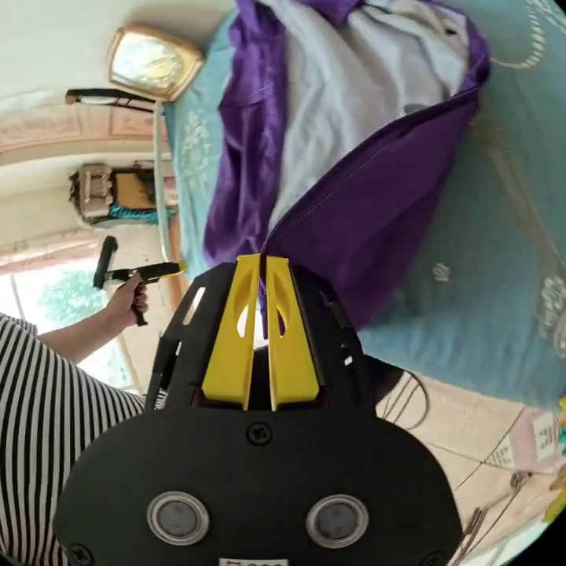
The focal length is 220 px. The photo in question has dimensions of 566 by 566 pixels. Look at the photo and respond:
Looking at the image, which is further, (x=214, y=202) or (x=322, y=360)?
(x=214, y=202)

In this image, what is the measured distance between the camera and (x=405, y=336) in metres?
0.238

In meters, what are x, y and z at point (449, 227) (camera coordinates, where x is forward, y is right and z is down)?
(0.182, 0.166, -0.051)

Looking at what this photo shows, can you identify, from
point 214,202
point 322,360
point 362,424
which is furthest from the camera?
point 214,202

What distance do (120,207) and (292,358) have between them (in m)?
1.979

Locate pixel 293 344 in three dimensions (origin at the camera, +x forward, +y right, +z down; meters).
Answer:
(0.077, 0.004, 0.022)

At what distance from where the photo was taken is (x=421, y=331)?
0.223 m

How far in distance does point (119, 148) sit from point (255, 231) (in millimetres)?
1574

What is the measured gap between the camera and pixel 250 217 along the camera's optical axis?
0.385 metres

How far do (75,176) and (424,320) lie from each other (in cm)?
215.7

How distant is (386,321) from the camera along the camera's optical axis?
24.8 centimetres

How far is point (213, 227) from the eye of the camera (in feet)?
1.489

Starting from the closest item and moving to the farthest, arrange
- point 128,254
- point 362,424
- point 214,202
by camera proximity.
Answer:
point 362,424 → point 214,202 → point 128,254

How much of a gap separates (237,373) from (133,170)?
6.909 feet

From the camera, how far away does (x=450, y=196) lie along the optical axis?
0.563 feet

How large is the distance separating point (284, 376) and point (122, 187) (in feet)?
6.593

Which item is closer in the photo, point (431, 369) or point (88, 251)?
point (431, 369)

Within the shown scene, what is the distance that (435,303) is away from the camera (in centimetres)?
20.8

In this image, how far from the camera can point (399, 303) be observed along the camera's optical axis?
23.5 cm

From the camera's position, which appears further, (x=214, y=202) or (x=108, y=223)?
(x=108, y=223)

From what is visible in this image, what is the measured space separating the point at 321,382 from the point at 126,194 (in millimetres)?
2002

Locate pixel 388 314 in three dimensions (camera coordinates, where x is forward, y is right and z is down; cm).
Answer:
(24.3, 12.3, 3.7)

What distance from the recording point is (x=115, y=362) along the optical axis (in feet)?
6.971
